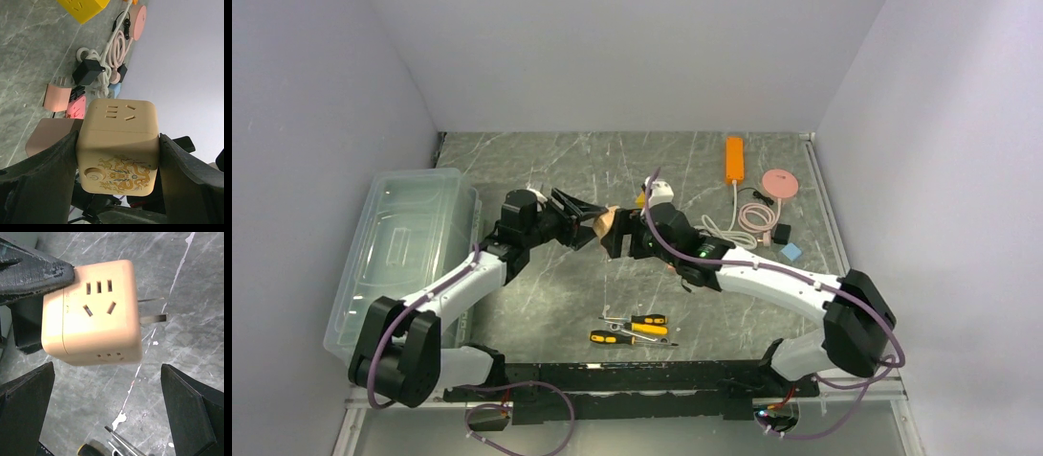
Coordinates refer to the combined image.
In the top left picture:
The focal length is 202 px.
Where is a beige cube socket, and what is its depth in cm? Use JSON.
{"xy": [120, 140], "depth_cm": 13.3}
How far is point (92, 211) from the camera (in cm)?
52.0
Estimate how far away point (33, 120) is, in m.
0.331
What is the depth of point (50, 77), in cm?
33.5
